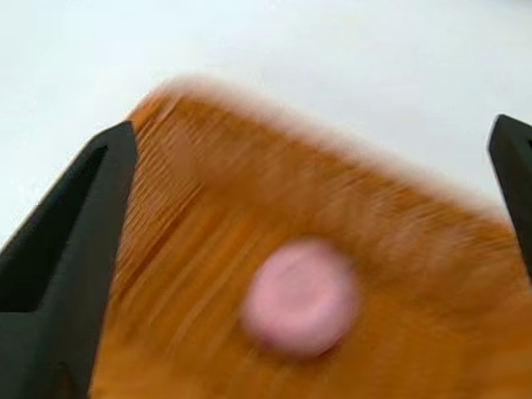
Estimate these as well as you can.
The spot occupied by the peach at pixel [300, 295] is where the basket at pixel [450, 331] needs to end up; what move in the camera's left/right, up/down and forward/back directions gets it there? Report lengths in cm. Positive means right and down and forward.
-9.4, -2.8, -2.6
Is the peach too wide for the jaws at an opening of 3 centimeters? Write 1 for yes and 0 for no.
1
